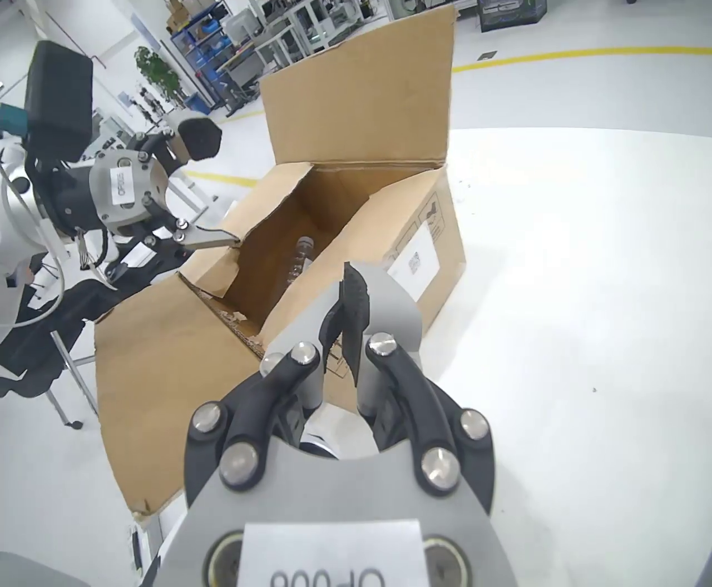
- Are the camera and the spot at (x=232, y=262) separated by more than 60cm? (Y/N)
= N.
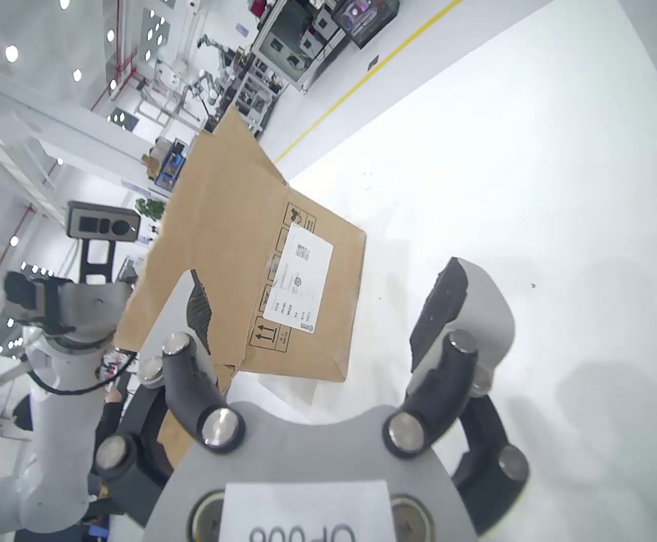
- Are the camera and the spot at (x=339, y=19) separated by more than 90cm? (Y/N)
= Y.
